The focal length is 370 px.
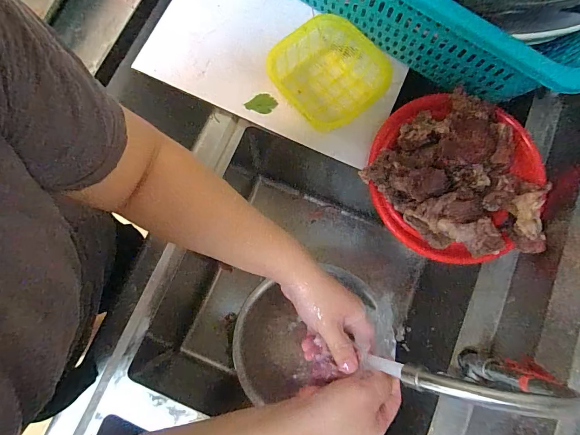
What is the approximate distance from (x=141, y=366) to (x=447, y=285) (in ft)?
2.04

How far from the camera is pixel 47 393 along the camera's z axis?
33.9 cm

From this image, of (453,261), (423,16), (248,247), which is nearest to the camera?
(248,247)

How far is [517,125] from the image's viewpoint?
1.965ft

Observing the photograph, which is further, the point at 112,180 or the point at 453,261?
the point at 453,261

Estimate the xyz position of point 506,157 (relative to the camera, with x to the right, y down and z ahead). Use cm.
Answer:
(34.3, -9.5, 57.8)

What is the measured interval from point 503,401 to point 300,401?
189 mm

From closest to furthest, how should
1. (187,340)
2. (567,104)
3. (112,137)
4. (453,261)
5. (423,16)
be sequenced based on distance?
(112,137), (423,16), (453,261), (567,104), (187,340)

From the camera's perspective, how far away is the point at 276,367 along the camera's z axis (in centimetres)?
70.9

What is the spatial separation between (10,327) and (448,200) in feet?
1.67

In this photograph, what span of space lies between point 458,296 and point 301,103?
0.52 meters

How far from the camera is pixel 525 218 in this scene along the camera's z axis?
1.755ft

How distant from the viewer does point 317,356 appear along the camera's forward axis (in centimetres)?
43.4

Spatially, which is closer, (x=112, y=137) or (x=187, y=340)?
(x=112, y=137)

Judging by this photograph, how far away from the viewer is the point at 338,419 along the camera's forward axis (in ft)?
1.19

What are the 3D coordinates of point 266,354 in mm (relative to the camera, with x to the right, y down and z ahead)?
(-47, 272, 724)

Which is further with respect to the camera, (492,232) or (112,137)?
(492,232)

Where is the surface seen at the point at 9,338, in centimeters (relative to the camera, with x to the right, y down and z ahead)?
(-20.8, 9.0, 27.0)

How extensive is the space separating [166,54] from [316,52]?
0.27 metres

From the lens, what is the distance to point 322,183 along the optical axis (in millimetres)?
820

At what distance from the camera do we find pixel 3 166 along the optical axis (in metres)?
0.22

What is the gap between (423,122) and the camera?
56.1 centimetres

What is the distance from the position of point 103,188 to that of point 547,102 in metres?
0.72
